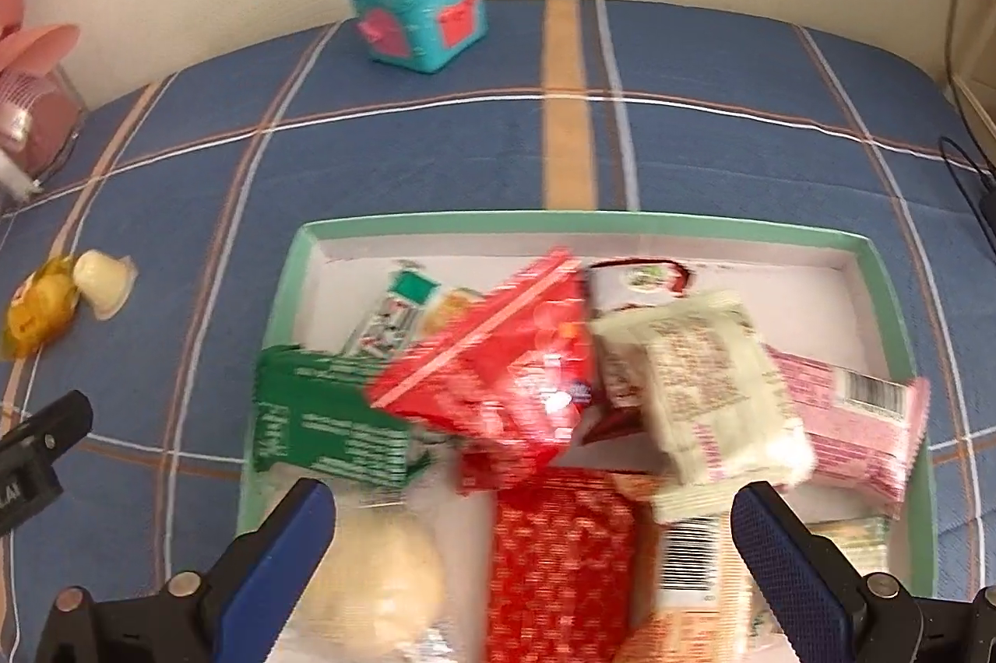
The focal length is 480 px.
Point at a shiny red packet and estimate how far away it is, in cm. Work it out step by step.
Pixel: (497, 369)
Edges: (462, 314), (560, 452)
Size in the image = √((560 - 462)² + (452 - 314)²) = 169 px
True size ≈ 5.2 cm
Depth = focal length · true size / size in the image = 480 · 5.2 / 169 = 14.8 cm
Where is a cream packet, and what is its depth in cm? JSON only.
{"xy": [706, 392], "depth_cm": 15.4}
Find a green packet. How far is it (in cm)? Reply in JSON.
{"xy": [325, 415], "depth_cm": 15.4}
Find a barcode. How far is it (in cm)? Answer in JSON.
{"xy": [876, 393], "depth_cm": 15.8}
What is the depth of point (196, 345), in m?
0.221
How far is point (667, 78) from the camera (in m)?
0.284
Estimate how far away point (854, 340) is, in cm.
20.9
